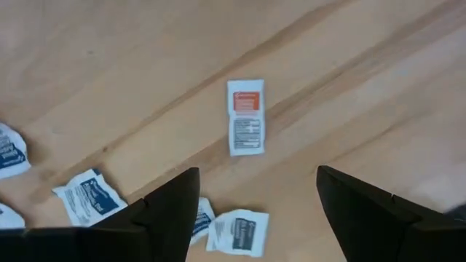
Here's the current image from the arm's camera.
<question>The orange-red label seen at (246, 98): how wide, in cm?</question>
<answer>2.0 cm</answer>
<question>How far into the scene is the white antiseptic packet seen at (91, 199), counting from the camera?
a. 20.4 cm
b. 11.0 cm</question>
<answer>a.</answer>
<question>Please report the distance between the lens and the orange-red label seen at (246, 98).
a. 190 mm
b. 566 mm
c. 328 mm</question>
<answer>a.</answer>
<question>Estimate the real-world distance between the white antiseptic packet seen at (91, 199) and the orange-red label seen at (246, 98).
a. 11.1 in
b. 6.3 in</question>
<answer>b.</answer>
